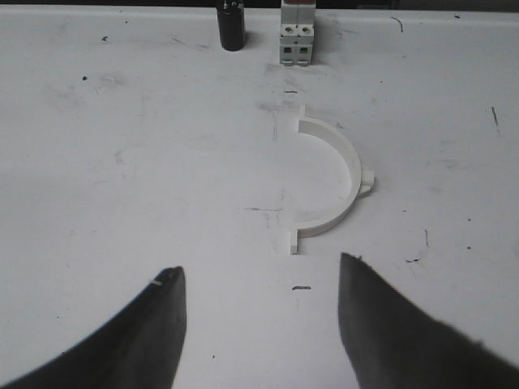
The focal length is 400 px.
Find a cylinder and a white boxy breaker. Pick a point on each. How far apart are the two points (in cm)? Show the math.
Cylinder: pixel (231, 40), depth ≈ 45.8 cm
White boxy breaker: pixel (302, 40), depth ≈ 42.4 cm
Difference across the image ≈ 7.8 cm
Depth difference = 45.8 − 42.4 = 3.4 cm
Distance = √(difference across the image² + depth difference²) = √(7.8² + 3.4²) = 8.5 cm
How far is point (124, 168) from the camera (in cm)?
39.7
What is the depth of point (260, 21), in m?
0.494
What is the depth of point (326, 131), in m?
0.398
